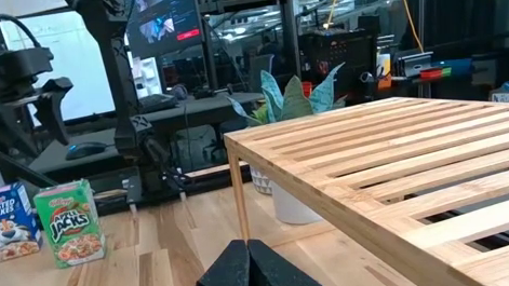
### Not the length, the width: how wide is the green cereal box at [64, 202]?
80 mm

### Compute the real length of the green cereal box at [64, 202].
128 mm

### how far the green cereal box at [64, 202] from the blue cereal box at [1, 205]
149 mm

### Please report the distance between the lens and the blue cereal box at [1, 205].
584 mm

